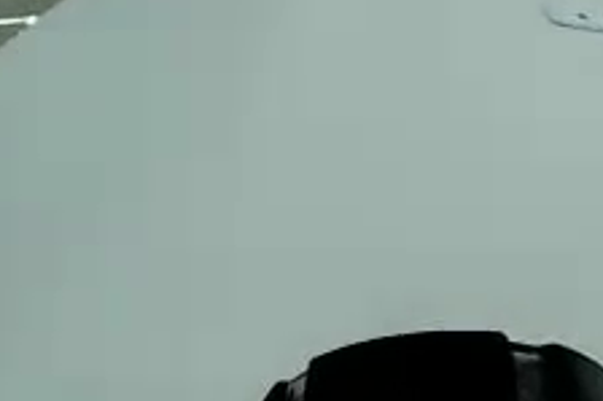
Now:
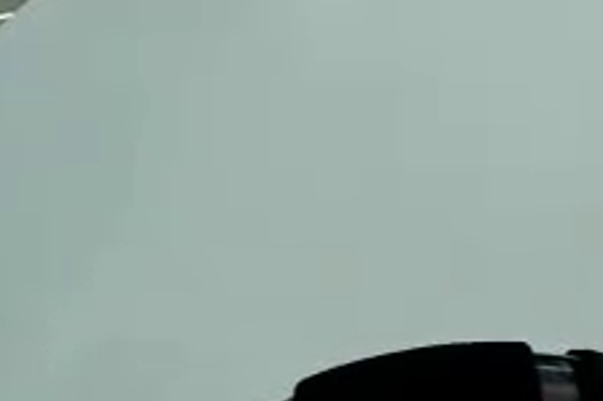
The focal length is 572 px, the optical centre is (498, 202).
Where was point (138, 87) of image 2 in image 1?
[155, 104]
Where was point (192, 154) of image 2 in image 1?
[205, 172]
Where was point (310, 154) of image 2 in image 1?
[317, 181]
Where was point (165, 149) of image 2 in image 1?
[179, 165]
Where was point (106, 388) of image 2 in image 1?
[113, 378]
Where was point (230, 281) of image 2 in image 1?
[236, 290]
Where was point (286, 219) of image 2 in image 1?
[292, 238]
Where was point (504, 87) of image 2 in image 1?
[500, 131]
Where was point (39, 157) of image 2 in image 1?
[56, 160]
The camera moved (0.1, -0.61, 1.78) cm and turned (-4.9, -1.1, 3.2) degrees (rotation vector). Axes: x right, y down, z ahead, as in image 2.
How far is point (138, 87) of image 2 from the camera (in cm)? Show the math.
Match in image 1: (155, 104)
Lens distortion: too large to triangulate
Depth: about 25.9 cm
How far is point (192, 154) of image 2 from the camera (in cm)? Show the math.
Match in image 1: (205, 172)
Lens distortion: too large to triangulate
Depth: about 22.5 cm
